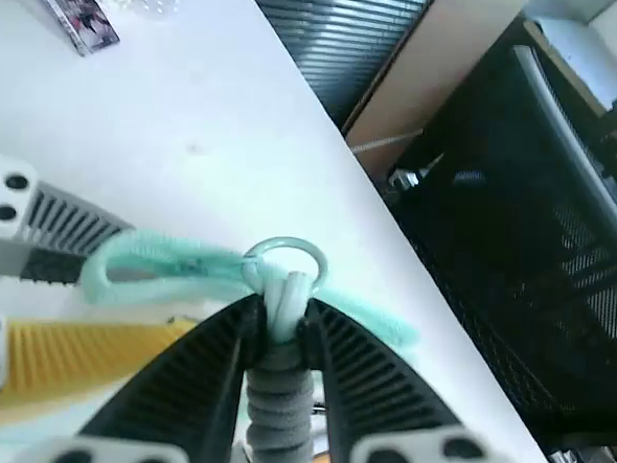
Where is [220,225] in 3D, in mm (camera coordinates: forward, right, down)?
(435, -81, -6)

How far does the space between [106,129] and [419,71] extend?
0.86 meters

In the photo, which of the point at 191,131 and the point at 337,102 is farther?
the point at 337,102

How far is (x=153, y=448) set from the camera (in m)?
0.08

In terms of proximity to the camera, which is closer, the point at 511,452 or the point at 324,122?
the point at 511,452

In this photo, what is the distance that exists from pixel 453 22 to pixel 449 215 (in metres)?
0.54

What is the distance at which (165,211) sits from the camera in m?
0.41

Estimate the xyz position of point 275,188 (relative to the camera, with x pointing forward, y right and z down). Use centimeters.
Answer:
(49.3, -3.4, -4.5)

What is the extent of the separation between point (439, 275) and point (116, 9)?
1.798 ft

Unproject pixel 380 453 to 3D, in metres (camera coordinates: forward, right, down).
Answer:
(0.078, 0.012, 0.037)

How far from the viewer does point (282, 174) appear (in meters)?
0.51

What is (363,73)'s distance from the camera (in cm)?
113.2

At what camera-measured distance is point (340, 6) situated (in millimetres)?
928

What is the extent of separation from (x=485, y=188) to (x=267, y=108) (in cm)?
30.3

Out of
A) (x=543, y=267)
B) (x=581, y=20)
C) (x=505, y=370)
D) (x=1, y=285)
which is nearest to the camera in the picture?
(x=1, y=285)

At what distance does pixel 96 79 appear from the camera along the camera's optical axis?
447 millimetres

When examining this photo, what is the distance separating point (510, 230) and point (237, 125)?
366 millimetres

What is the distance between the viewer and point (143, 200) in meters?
0.41

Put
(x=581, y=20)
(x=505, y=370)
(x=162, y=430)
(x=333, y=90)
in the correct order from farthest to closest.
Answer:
(x=581, y=20) → (x=333, y=90) → (x=505, y=370) → (x=162, y=430)

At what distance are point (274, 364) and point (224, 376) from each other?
0.04 metres

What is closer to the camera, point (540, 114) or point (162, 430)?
point (162, 430)

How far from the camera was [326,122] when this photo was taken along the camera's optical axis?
0.59 meters

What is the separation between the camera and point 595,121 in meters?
1.27
